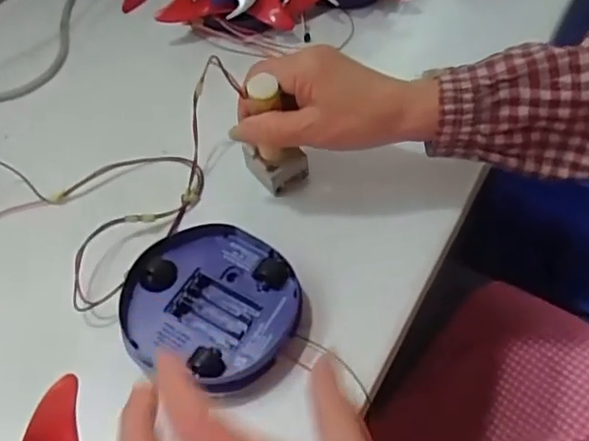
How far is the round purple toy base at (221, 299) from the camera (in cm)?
39.0
